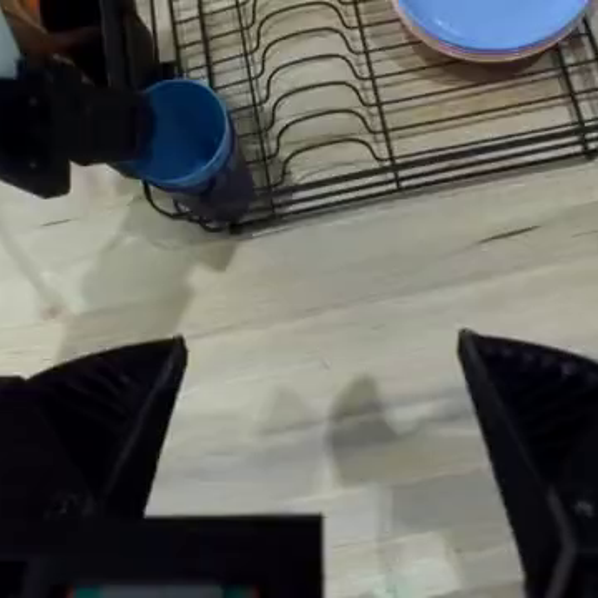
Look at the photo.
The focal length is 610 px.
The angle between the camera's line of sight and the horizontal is 75°.
